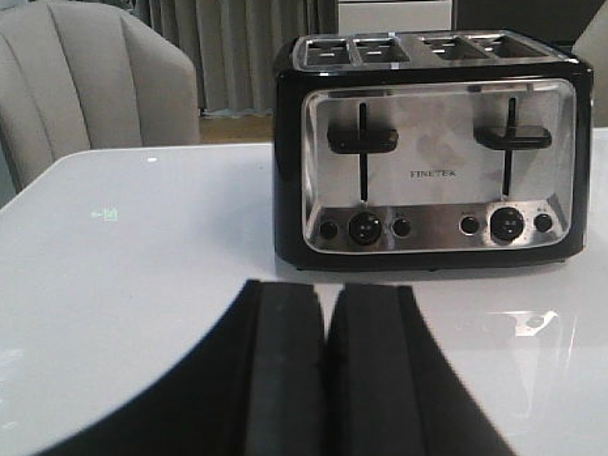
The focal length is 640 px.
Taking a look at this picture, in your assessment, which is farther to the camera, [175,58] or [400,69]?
[175,58]

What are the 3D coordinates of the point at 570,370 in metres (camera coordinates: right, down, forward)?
(0.173, 0.092, 0.418)

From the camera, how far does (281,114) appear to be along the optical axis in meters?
0.490

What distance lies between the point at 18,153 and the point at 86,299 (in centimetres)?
92.2

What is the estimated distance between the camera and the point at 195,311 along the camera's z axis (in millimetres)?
510

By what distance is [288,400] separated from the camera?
8.6 centimetres

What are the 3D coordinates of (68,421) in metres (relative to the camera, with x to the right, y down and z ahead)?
(-0.140, 0.115, 0.401)

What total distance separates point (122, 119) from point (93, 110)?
71mm

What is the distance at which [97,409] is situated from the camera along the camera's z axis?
0.408m

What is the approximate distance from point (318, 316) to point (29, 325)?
1.481 feet

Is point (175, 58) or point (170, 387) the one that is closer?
point (170, 387)

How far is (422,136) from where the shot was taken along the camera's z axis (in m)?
0.494

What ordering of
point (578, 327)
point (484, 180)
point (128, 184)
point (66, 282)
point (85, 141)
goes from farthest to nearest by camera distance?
point (85, 141)
point (128, 184)
point (66, 282)
point (484, 180)
point (578, 327)

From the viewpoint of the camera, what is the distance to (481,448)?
0.076 m

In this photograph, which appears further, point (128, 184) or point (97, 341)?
point (128, 184)

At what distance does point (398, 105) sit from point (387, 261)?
0.129 meters

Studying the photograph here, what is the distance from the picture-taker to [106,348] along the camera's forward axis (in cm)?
46.9

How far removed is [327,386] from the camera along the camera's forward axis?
0.092 metres

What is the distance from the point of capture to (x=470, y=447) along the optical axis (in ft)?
0.249

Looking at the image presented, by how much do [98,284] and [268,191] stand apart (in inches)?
9.64

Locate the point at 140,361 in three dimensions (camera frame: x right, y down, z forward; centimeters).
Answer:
(-11.2, 9.1, 45.3)

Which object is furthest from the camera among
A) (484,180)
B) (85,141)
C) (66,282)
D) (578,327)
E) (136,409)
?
(85,141)
